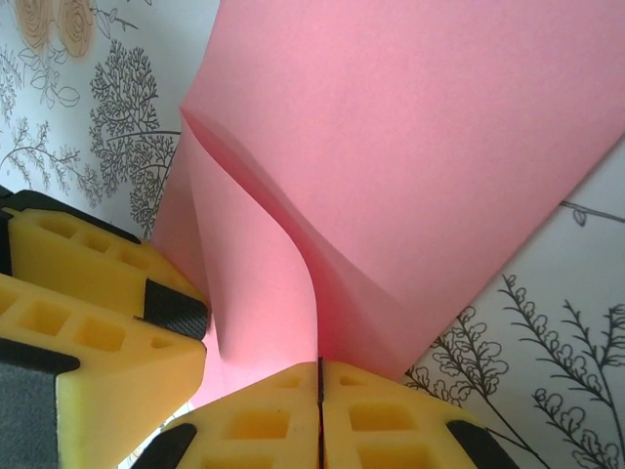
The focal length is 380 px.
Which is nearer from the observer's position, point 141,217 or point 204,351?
point 204,351

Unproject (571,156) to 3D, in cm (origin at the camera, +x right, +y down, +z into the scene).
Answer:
(4.2, -1.3, 6.2)

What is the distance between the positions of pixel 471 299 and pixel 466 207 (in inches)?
0.72

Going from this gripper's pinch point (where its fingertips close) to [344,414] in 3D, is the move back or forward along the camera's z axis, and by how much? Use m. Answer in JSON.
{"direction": "back", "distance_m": 0.028}

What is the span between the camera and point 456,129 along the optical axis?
0.071 metres

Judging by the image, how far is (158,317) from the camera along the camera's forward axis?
119mm

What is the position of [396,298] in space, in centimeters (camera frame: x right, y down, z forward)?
(1.8, 1.4, 8.4)

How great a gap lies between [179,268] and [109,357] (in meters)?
0.051

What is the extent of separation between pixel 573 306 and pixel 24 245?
0.440ft

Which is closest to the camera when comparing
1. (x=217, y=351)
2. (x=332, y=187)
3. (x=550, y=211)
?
(x=550, y=211)

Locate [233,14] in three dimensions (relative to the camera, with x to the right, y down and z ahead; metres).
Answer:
(-0.021, -0.058, 0.100)

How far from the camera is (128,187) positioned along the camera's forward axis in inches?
5.73

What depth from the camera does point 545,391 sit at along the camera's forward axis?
7.0cm

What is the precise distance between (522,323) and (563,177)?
27 millimetres

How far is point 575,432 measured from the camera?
2.68 inches

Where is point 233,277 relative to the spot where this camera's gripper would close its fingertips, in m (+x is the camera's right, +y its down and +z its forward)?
(-0.025, -0.023, 0.016)

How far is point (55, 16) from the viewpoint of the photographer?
0.158m

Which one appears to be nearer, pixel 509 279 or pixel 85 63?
pixel 509 279

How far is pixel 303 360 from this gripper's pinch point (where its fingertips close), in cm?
0.7

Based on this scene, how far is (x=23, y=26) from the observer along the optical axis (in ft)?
0.581

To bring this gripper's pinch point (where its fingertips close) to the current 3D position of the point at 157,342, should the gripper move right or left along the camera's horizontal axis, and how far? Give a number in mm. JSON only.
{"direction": "left", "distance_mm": 42}

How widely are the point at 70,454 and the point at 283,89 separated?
0.305 feet

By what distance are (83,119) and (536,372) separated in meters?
0.179

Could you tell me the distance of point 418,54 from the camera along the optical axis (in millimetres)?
73

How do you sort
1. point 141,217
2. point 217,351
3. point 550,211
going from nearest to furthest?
point 550,211 < point 217,351 < point 141,217

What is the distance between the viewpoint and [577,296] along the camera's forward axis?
65mm

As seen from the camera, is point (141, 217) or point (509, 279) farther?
point (141, 217)
